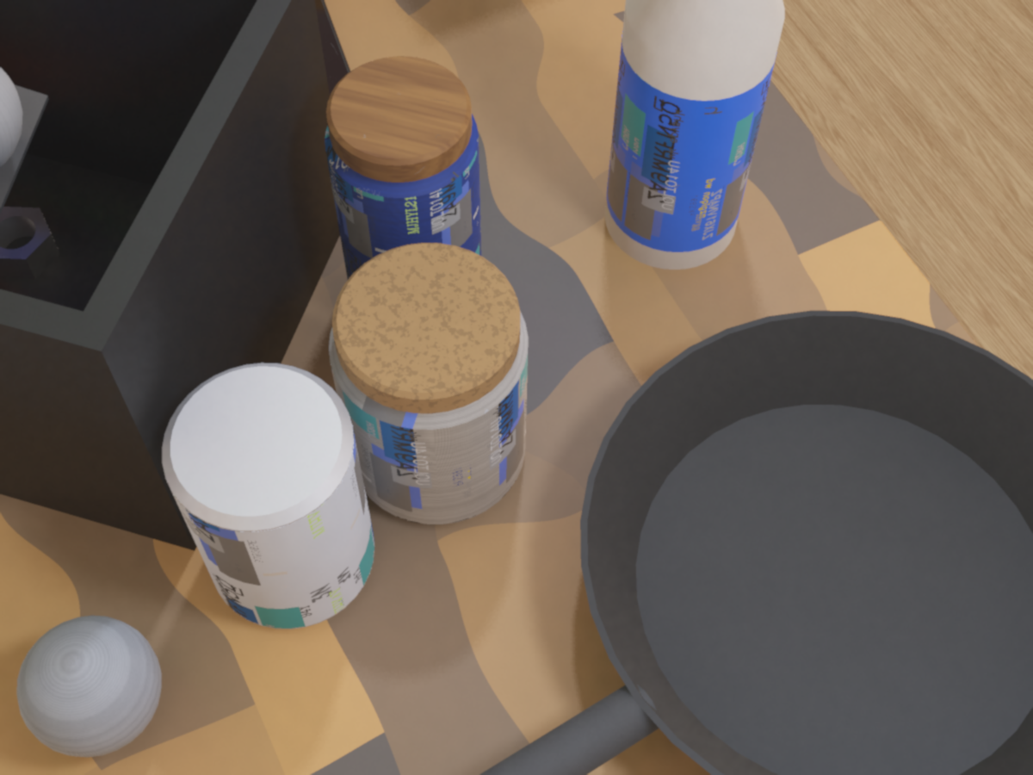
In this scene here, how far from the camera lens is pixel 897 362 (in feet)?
2.14

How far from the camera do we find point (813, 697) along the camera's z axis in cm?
59.4

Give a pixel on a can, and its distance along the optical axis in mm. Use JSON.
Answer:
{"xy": [272, 492], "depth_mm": 524}

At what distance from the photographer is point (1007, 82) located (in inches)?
78.45

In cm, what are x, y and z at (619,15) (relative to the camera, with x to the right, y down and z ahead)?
(6.0, -21.6, 80.6)

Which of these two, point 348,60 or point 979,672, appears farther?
point 348,60

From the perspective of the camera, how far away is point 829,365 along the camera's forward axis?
658 millimetres

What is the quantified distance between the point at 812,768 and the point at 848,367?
18.9cm

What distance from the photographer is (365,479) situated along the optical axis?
0.62m

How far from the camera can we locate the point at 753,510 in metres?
0.64

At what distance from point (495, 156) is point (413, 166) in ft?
0.59

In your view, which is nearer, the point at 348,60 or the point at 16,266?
the point at 16,266

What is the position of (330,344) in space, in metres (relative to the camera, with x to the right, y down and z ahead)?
(-0.077, -0.018, 0.575)

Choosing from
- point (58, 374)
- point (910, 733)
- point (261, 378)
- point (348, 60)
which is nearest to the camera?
point (58, 374)

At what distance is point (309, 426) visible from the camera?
1.769 ft

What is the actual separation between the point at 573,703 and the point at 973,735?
0.554ft

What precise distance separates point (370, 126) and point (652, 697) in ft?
0.86

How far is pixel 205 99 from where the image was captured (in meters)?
0.55
